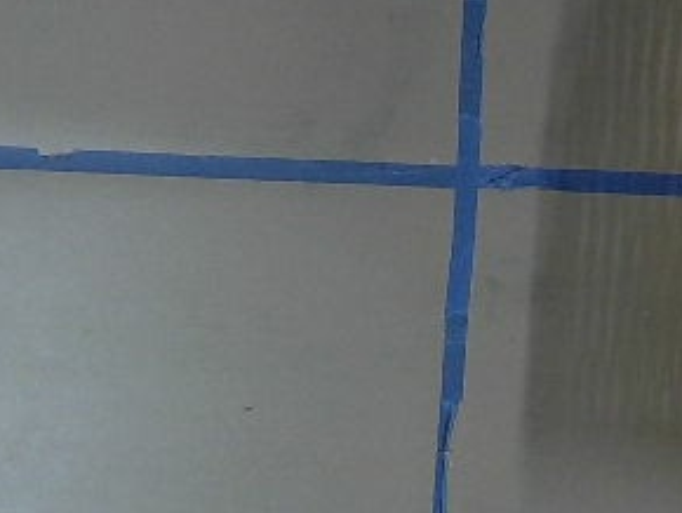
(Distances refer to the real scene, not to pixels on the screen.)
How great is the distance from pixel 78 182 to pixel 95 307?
0.184 feet

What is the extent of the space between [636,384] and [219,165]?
21.1 cm

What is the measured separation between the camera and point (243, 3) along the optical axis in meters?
0.475

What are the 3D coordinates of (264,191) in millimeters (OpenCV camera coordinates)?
(-34, -29, 483)

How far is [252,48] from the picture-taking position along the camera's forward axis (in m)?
0.477

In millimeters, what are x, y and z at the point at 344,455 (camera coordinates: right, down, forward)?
(2, 91, 496)

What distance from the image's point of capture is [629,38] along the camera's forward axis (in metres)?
0.478

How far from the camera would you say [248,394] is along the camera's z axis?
49.3cm

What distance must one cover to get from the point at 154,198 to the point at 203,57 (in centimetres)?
6.5

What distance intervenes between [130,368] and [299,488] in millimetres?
95

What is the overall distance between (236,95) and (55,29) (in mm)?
83

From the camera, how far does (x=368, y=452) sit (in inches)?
19.52

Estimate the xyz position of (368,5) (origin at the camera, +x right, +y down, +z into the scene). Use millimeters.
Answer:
(12, -108, 476)

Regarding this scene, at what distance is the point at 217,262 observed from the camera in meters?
0.487

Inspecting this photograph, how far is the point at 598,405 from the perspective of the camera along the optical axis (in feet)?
1.620

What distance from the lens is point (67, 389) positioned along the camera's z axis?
0.493m

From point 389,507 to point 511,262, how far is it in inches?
4.92

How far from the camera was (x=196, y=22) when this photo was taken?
47.6cm
